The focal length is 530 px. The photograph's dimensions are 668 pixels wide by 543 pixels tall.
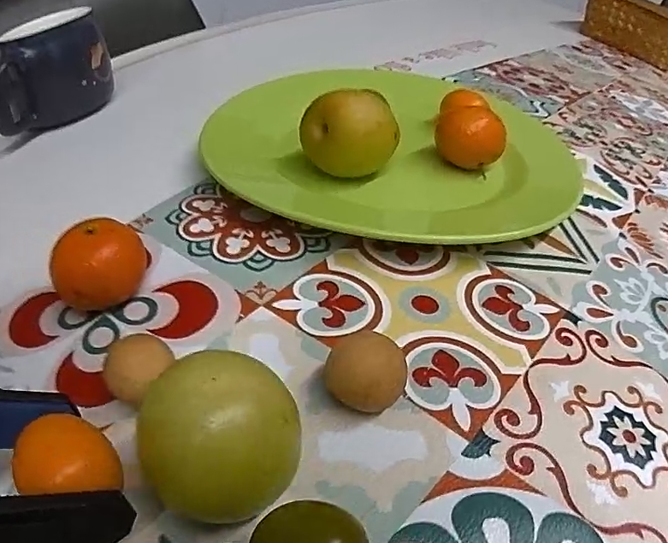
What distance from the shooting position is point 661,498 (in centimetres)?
15.3

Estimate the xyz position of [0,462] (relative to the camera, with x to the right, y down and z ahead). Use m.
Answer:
(-0.122, 0.061, 0.155)

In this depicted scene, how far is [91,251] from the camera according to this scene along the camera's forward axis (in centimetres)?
19.5

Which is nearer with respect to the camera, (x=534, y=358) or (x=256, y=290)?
(x=534, y=358)

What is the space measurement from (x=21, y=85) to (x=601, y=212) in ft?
1.324

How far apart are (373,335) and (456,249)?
3.70 inches

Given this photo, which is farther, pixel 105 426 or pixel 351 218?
pixel 351 218

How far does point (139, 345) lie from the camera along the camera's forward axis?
0.169 meters

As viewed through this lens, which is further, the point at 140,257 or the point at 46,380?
the point at 140,257

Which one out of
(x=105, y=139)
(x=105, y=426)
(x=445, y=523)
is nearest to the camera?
(x=445, y=523)

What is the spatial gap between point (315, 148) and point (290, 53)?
27.4 cm

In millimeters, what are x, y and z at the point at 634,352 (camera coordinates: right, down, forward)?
(134, 28, 208)

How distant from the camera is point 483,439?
170 mm

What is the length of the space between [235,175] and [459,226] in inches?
4.34

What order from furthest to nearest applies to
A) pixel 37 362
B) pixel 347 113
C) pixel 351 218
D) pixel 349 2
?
pixel 349 2, pixel 347 113, pixel 351 218, pixel 37 362

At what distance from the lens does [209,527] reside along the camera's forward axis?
0.467ft

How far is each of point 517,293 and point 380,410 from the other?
0.098 m

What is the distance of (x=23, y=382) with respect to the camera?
0.182m

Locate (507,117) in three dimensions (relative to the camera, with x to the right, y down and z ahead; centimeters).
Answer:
(11.6, -11.1, 34.0)

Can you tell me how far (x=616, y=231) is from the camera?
281mm

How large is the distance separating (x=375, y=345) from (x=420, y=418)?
3.2 cm

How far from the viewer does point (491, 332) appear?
0.210 metres

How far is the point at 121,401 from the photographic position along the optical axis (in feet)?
0.580
